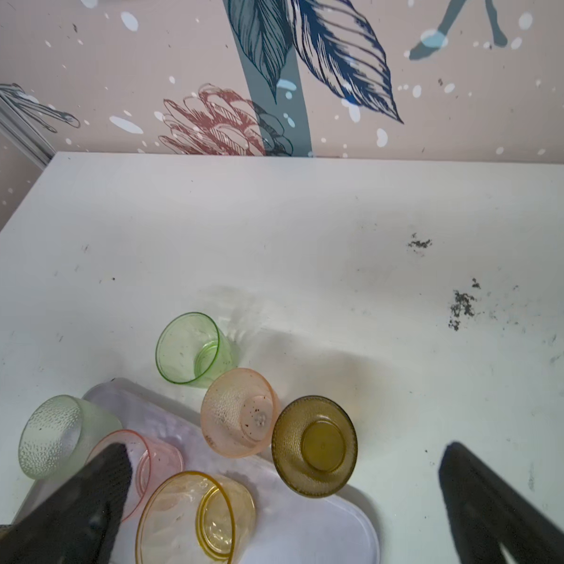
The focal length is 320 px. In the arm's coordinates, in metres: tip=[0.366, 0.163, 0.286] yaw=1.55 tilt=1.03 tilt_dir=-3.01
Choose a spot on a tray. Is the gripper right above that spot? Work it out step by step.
Tray: pixel (307, 529)
Spot straight below the gripper: (339, 471)
Gap right in the picture ≈ -0.042 m
Gap up in the picture ≈ -0.044 m
Picture right, in the arm's axes = (cos(yaw), sin(yaw)) = (cos(1.55), sin(1.55)) = (0.021, 1.000)
Picture up, in the arm's axes = (-sin(yaw), cos(yaw)) = (-1.000, 0.021)
Move = gap right * picture right + gap up * picture up = -0.042 * (0.021, 1.000) + (-0.044) * (-1.000, 0.021) = (0.043, -0.043) m
New position = tip + move = (0.366, 0.163) + (0.043, -0.043) = (0.409, 0.120) m
Length of the move = sqrt(0.043^2 + (-0.043)^2) = 0.061 m
Lined up (within 0.02 m)? 0.061 >= 0.02, so no
